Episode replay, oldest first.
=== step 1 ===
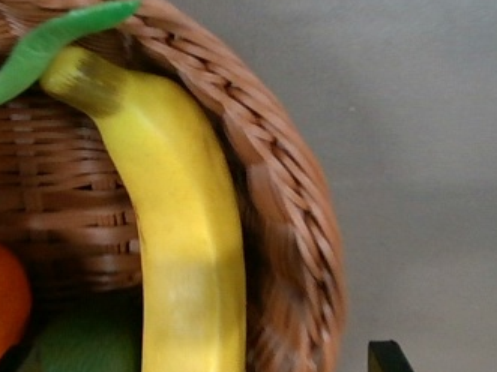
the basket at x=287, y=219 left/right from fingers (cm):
3 to the right
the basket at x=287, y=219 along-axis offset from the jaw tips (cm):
4
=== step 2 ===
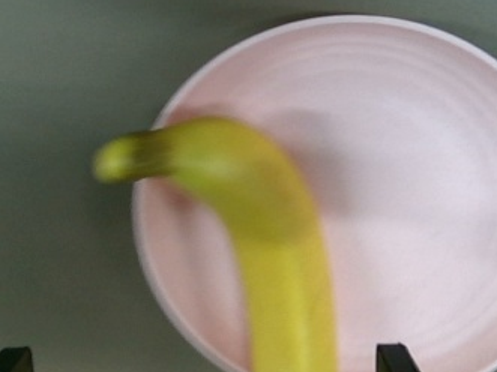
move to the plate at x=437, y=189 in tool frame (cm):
10 to the right, then 3 up, then 12 forward
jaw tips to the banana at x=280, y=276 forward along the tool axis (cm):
10
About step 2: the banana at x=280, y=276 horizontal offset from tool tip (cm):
3 to the right
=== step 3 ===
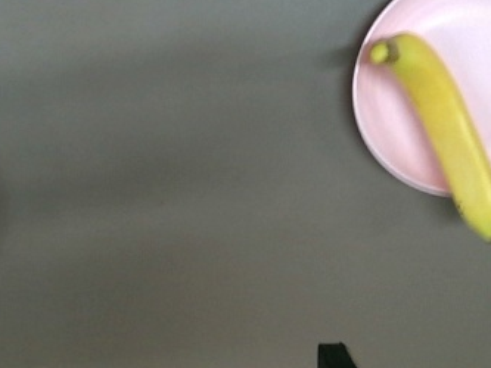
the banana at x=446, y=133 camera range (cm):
46
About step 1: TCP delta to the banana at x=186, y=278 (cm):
1 to the left, then 1 up, then 5 forward
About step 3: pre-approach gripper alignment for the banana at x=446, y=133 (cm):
22 to the right, then 4 up
